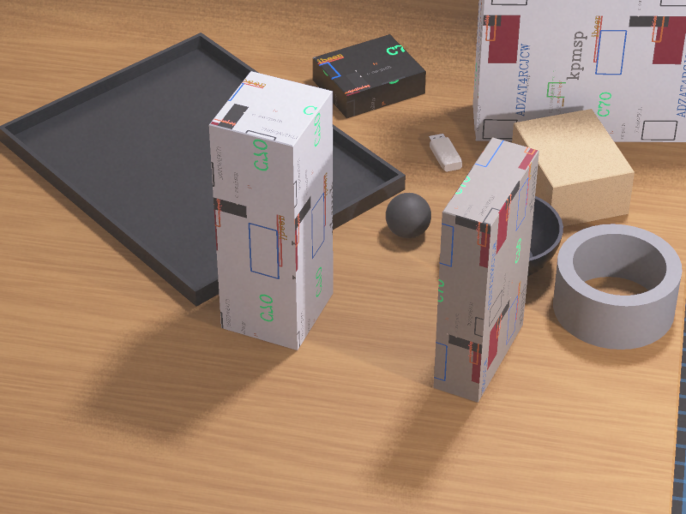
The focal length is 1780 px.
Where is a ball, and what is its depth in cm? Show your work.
Position in the image: (408, 215)
Edge pixels: (385, 215), (430, 215)
Span in the image = 430 - 385 = 45 px
True span ≈ 3.9 cm
Distance = focal length · true span / span in the image = 1780 · 3.9 / 45 = 154.3 cm
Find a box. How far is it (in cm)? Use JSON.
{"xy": [577, 166], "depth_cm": 154.1}
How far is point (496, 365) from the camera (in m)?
1.416
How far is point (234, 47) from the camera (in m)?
1.761
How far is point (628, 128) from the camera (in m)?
1.635
